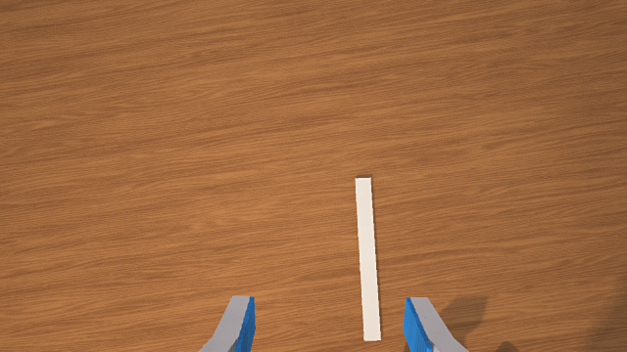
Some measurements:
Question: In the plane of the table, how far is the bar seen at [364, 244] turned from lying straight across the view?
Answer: About 88 deg

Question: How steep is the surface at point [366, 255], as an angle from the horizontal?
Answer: About 0 deg

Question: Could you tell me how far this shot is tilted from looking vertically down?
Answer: About 9 deg

